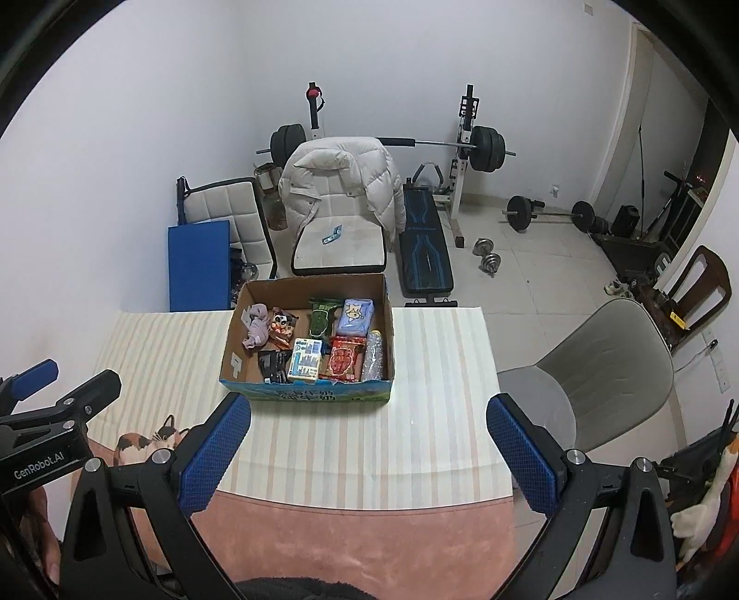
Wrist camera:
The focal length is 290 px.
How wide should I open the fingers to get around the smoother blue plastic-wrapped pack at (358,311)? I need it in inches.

Probably around 2.8 inches.

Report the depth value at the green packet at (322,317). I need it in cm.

Its depth is about 64.5 centimeters.

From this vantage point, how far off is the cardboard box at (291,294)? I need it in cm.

It's 67.9 centimeters away.

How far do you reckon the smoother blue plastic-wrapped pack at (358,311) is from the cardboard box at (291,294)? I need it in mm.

~169 millimeters

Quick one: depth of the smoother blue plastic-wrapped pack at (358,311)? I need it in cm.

Close to 66.7 centimeters.

